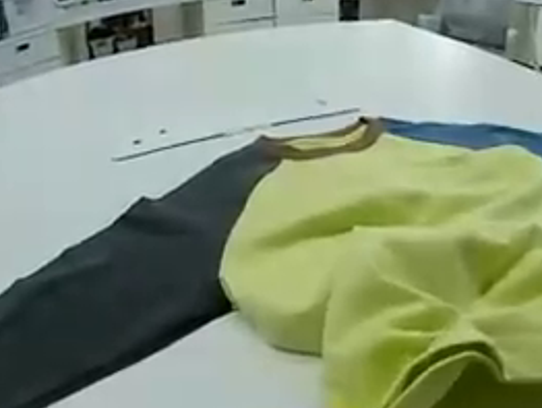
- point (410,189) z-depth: 312 mm.
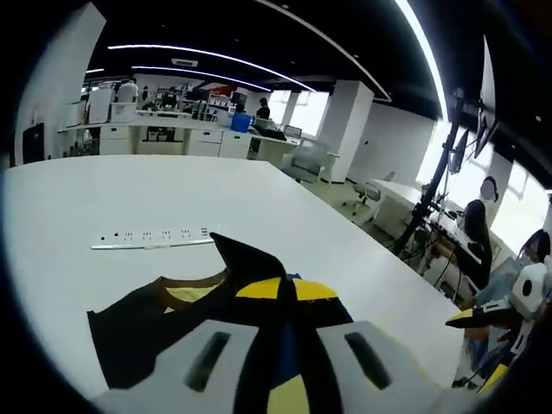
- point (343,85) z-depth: 3572 mm.
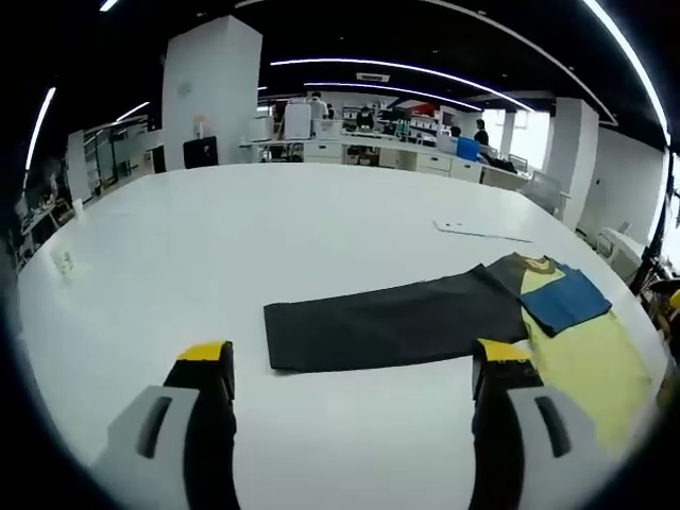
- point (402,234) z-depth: 423 mm.
